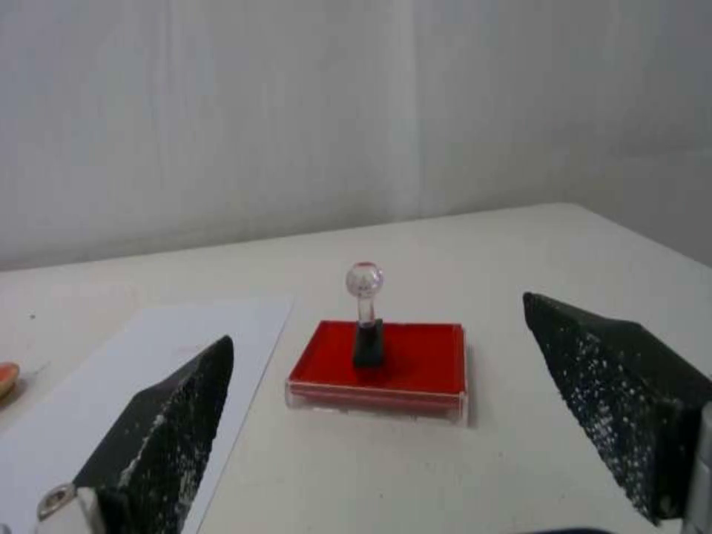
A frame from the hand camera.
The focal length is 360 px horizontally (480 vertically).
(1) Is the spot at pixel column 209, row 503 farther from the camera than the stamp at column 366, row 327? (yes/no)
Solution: No
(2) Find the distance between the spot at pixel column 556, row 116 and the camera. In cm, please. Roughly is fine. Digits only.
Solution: 62
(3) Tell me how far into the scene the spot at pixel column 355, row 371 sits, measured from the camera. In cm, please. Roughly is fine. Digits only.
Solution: 30
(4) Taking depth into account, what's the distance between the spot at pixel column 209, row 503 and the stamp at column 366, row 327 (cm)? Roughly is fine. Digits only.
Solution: 15
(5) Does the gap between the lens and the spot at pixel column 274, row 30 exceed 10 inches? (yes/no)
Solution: Yes
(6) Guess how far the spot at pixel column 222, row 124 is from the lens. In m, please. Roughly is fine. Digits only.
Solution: 0.63
